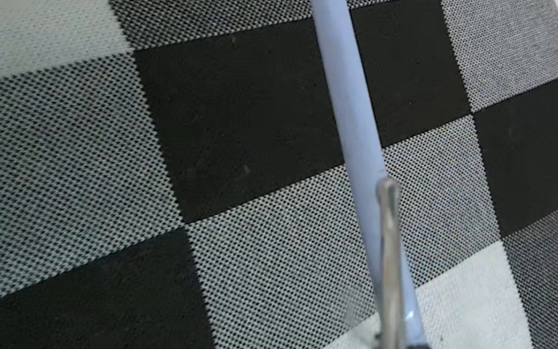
Can you tell how far the point at (406, 137) is from the camera?
Options: 57.8 centimeters | 126.2 centimeters | 12.1 centimeters | 26.5 centimeters
Answer: 26.5 centimeters
What depth does the camera see the point at (305, 186) at?
Options: 51.8 centimeters | 24.5 centimeters
Answer: 24.5 centimeters
how about the point at (528, 250), is it farther than 42 centimeters from the camera
Options: Yes | No
Answer: No
how far away is the point at (528, 250) from the point at (351, 256)
Options: 5.1 centimeters | 12.5 centimeters | 8.0 centimeters
Answer: 12.5 centimeters
If I drew a straight line from the point at (305, 186) to the point at (252, 201), how long would it be?
Options: 2.6 centimeters | 11.2 centimeters | 5.4 centimeters | 23.2 centimeters
Answer: 2.6 centimeters
How far into the scene is the point at (295, 13), counting from the camera?
Options: 13.8 centimeters | 4.1 centimeters | 25.3 centimeters | 7.6 centimeters
Answer: 25.3 centimeters
Along the viewing direction, how far away is the point at (351, 256)?
Options: 17.0 centimeters | 55.1 centimeters | 37.2 centimeters | 25.2 centimeters
Answer: 25.2 centimeters
